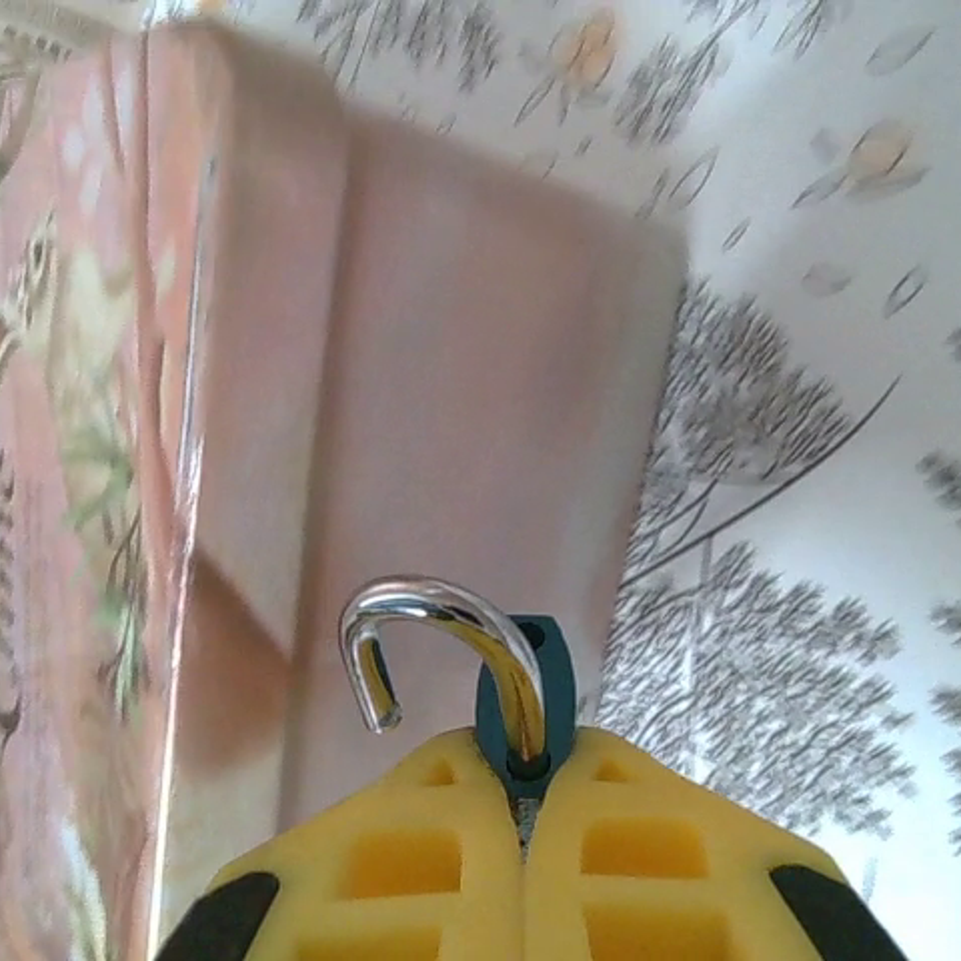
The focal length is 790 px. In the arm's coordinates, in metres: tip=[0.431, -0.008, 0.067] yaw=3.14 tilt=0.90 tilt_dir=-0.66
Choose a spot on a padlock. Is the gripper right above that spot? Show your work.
Padlock: at (529, 705)
Spot straight below the gripper: (743, 701)
Gap right in the image ≈ 0.009 m, after correcting for the viewing angle (in raw pixels, the point is left of the landing spot)
Gap up in the image ≈ 0.011 m
Image right, in the arm's axes = (cos(yaw), sin(yaw)) = (cos(3.14), sin(3.14)) = (-1.000, 0.002)
Image up, in the arm's axes = (-sin(yaw), cos(yaw)) = (-0.002, -1.000)
Move = gap right × image right + gap up × image up = 0.009 × (-1.000, 0.002) + 0.011 × (-0.002, -1.000) = (-0.009, -0.011) m
Goal = tip + move = (0.431, -0.008) + (-0.009, -0.011) = (0.422, -0.019) m
Length of the move = √((-0.009)² + (-0.011)²) = 0.014 m
Lined up (within 0.02 m)? 0.014 < 0.02, so yes
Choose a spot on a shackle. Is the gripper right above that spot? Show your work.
Shackle: at (437, 613)
Spot straight below the gripper: (743, 701)
Gap right in the image ≈ 0.005 m, after correcting for the viewing angle (in raw pixels, the point is left of the landing spot)
Gap up in the image ≈ 0.021 m
Image right, in the arm's axes = (cos(yaw), sin(yaw)) = (cos(3.14), sin(3.14)) = (-1.000, 0.002)
Image up, in the arm's axes = (-sin(yaw), cos(yaw)) = (-0.002, -1.000)
Move = gap right × image right + gap up × image up = 0.005 × (-1.000, 0.002) + 0.021 × (-0.002, -1.000) = (-0.005, -0.021) m
Goal = tip + move = (0.431, -0.008) + (-0.005, -0.021) = (0.426, -0.029) m
Length of the move = √((-0.005)² + (-0.021)²) = 0.022 m
Lined up (within 0.02 m)? 0.022 ≥ 0.02, so no
